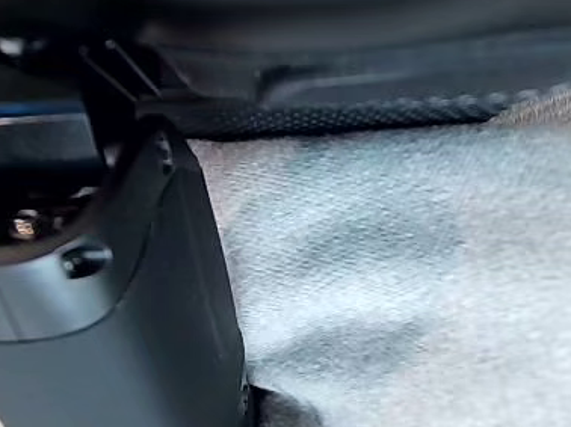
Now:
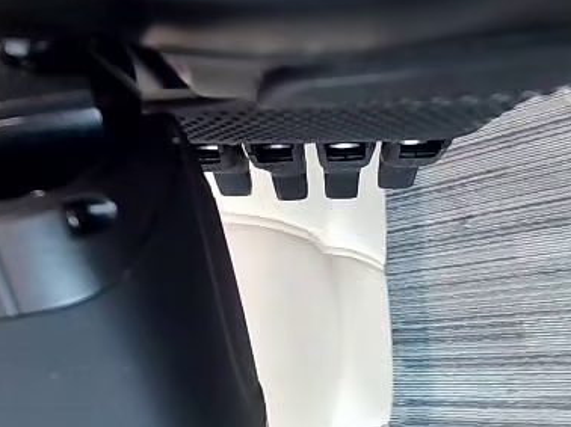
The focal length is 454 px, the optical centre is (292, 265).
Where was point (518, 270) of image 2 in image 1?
out of view
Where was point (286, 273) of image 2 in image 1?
hidden
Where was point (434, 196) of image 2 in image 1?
out of view
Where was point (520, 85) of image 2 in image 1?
on the gripper
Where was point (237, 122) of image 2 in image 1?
on the gripper
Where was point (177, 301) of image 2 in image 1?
on the gripper
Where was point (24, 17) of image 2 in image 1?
on the gripper
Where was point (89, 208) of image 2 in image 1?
on the gripper
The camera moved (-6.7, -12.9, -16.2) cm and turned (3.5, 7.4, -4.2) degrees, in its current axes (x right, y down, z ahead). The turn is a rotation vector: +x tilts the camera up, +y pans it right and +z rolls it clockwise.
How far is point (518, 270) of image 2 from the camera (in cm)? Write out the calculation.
Match in image 1: out of view, so can't triangulate
Estimated depth ~ 57.8 cm
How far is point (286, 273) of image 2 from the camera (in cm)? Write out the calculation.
Match in image 1: hidden, so can't triangulate
Estimated depth ~ 39.1 cm
